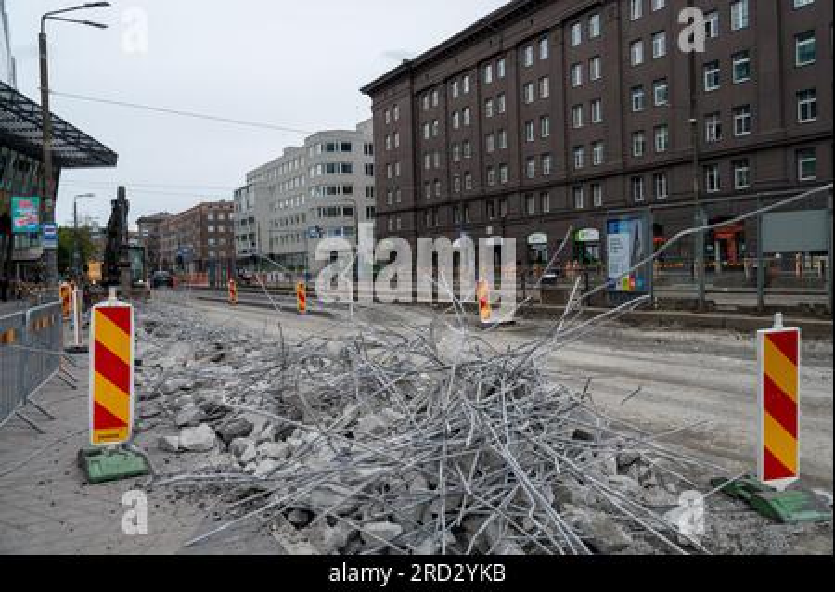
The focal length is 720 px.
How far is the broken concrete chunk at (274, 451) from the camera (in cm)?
531.6
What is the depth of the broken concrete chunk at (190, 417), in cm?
682.8
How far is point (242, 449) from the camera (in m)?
5.457
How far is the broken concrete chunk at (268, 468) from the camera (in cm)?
492.4
